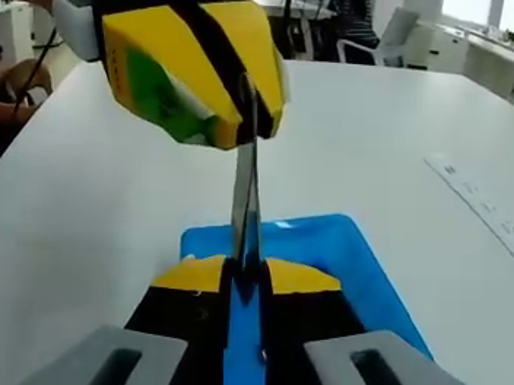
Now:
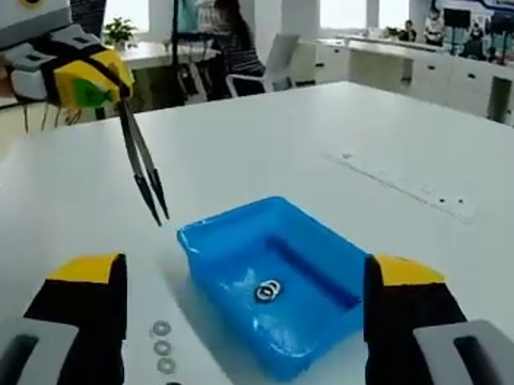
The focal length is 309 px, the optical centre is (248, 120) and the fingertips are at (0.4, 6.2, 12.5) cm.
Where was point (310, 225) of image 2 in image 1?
[378, 277]
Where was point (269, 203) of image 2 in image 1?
[333, 221]
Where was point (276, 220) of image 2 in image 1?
[335, 248]
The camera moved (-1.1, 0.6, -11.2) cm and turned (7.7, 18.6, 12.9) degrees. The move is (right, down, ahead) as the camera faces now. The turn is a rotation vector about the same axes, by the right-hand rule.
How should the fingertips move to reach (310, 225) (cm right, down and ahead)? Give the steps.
Match in image 1: (378, 277)
Lens distortion: too large to triangulate
Depth by eye ≈ 28.6 cm
Right of the camera ≈ 6.0 cm
Down from the camera ≈ 10.2 cm
From the fingertips = (right, down, depth) - fingertips = (6.0, 10.2, 28.6) - (0.4, 6.2, 12.5) = (5.6, 4.0, 16.1) cm
Between the fingers? no
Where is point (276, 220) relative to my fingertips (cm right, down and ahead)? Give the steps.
Match in image 1: (335, 248)
Lens distortion: large, but it mostly cancels out here
Without the rotation = (335, 248) rotated by (-7.7, -18.6, -12.9) degrees = (266, 279)
Parallax in y = 279 - 220 = 59 px
Pixels from centre = 279 - 120 = 159 px
Depth = (focal length * move down - pixels from centre * move ahead) / parallax = (309 * 0.6 - 159 * (-11.2)) / 59 = (185.4 - (-1780.8)) / 59 = 1966.2 / 59 = 33.3 cm
Right of the camera ≈ 3.1 cm
Down from the camera ≈ 11.2 cm
From the fingertips = (right, down, depth) - fingertips = (3.1, 11.2, 33.3) - (0.4, 6.2, 12.5) = (2.7, 5.0, 20.8) cm
Between the fingers? no
